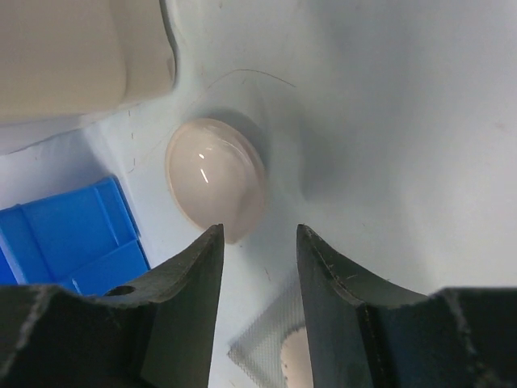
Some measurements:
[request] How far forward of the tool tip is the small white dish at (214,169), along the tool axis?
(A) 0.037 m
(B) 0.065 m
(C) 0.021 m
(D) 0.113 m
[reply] A
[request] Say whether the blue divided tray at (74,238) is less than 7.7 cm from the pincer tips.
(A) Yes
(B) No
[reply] B
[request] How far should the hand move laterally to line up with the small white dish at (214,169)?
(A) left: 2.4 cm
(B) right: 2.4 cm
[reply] A
